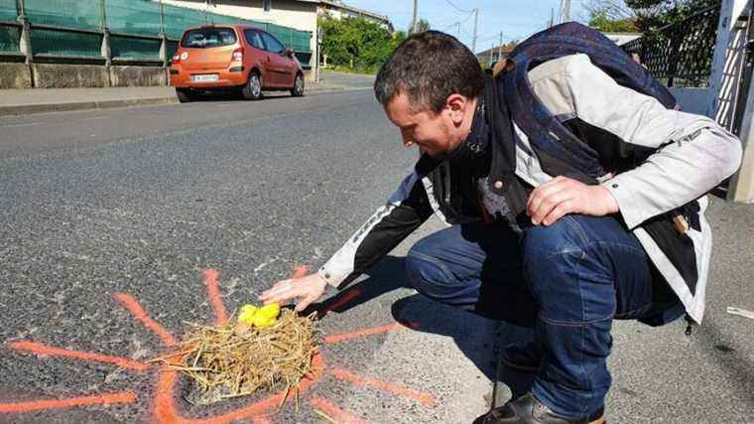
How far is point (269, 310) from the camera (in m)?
2.357
